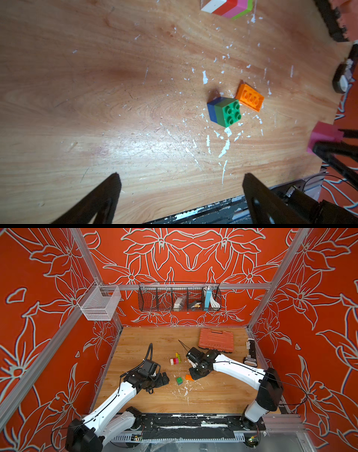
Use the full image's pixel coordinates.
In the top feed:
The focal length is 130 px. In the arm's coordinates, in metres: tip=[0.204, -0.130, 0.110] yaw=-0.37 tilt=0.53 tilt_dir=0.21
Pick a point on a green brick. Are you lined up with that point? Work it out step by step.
Green brick: pixel (230, 112)
Going straight down, the gripper lands at: (151, 134)
Gap right in the image ≈ 0.105 m
Gap up in the image ≈ 0.028 m
Image right, in the arm's axes = (cos(yaw), sin(yaw)) = (cos(-0.37), sin(-0.37)) = (0.932, -0.362)
Image up, in the arm's axes = (-sin(yaw), cos(yaw)) = (0.362, 0.932)
Move = gap right × image right + gap up × image up = 0.105 × (0.932, -0.362) + 0.028 × (0.362, 0.932) = (0.108, -0.012) m
Target = tip + move = (0.204, -0.130) + (0.108, -0.012) = (0.312, -0.142) m
Distance to move = √(0.108² + (-0.012)²) = 0.109 m
Lined up (within 0.02 m)? 0.109 ≥ 0.02, so no
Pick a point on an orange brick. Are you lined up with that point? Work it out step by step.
Orange brick: pixel (251, 98)
Going straight down, the gripper lands at: (151, 134)
Gap right in the image ≈ 0.193 m
Gap up in the image ≈ 0.039 m
Image right, in the arm's axes = (cos(yaw), sin(yaw)) = (cos(-0.37), sin(-0.37)) = (0.932, -0.362)
Image up, in the arm's axes = (-sin(yaw), cos(yaw)) = (0.362, 0.932)
Move = gap right × image right + gap up × image up = 0.193 × (0.932, -0.362) + 0.039 × (0.362, 0.932) = (0.194, -0.034) m
Target = tip + move = (0.204, -0.130) + (0.194, -0.034) = (0.398, -0.164) m
Distance to move = √(0.194² + (-0.034)²) = 0.197 m
Lined up (within 0.02 m)? 0.197 ≥ 0.02, so no
